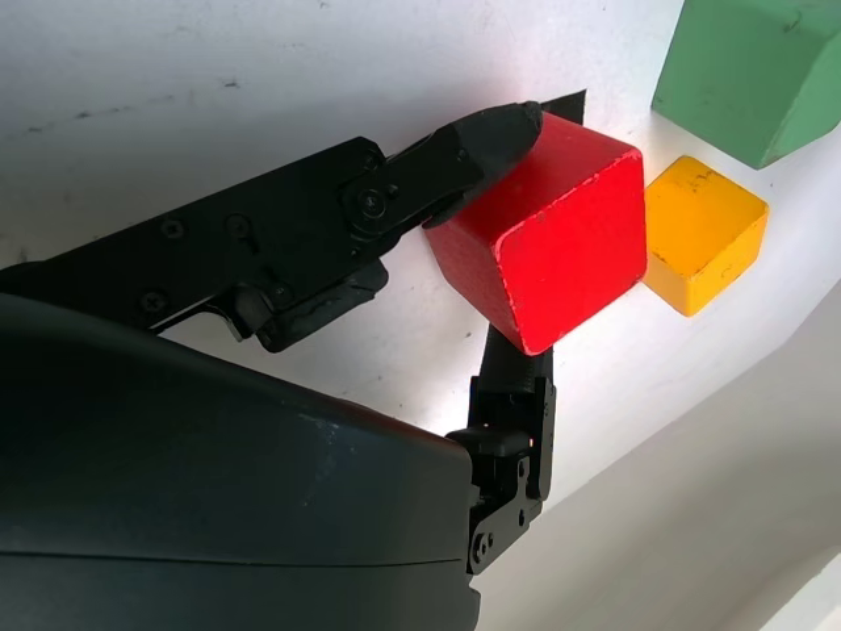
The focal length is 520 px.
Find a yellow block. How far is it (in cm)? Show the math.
Pixel: (704, 222)
Edge pixels: (648, 286), (734, 184)
Apparent size = sqrt((734 - 648)^2 + (286 - 184)^2) = 133 px
Real size ≈ 5.7 cm
Distance from the camera = focal length * real size / apparent size = 520 * 5.7 / 133 = 22.3 cm
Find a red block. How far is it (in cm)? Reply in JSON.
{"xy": [547, 249], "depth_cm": 12.3}
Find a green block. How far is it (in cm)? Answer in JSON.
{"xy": [752, 71], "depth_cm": 15.7}
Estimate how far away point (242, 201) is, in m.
0.078
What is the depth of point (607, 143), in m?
0.123
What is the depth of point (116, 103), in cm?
10.0
